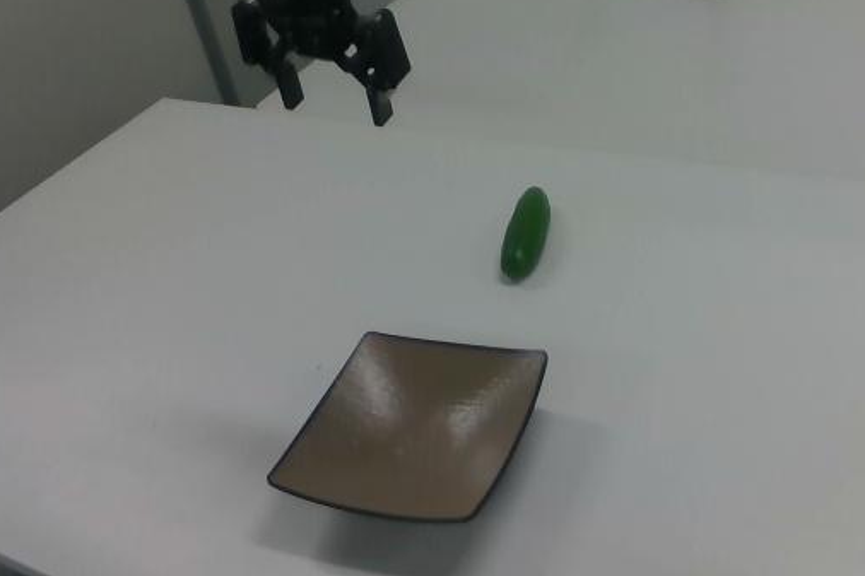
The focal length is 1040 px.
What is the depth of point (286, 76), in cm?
89.7
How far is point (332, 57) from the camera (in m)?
0.837
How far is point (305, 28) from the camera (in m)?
0.837
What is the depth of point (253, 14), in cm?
86.2
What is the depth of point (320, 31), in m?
0.828
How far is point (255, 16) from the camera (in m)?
0.862
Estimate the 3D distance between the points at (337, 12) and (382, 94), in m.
0.080
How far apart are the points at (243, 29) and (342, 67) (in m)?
0.098
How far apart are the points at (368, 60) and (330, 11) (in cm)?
5.9
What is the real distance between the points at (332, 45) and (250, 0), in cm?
9.0
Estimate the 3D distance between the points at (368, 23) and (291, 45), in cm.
8.0
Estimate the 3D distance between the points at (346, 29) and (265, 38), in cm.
10.8
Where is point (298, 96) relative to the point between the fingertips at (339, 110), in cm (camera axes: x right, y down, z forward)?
-3.9, -1.3, 1.6
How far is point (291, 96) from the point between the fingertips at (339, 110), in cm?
4.5
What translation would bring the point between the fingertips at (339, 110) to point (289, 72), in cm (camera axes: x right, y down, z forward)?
-4.3, -3.3, -0.1
